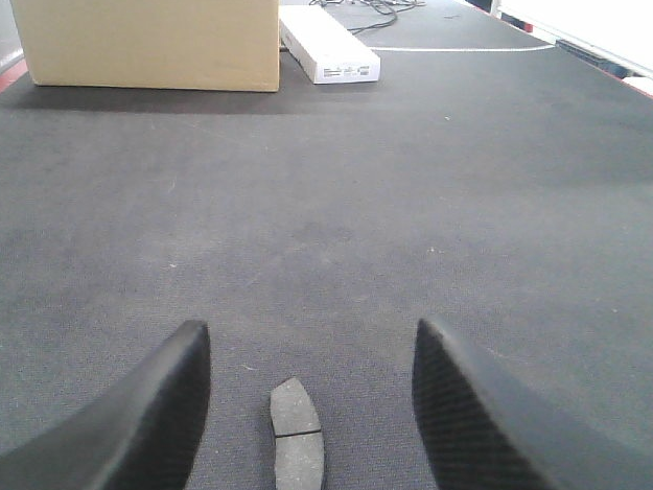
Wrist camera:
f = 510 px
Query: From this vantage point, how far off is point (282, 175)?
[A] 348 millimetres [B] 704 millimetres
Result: B
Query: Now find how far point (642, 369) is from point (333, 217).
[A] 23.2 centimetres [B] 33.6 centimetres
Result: B
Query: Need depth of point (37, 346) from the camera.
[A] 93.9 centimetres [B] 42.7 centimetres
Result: B
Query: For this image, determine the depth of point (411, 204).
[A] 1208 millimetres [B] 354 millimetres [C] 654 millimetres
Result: C
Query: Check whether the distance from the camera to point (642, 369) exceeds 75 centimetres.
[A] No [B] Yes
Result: A
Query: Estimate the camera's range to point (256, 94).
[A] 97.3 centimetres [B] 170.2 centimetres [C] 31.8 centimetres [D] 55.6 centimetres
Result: A
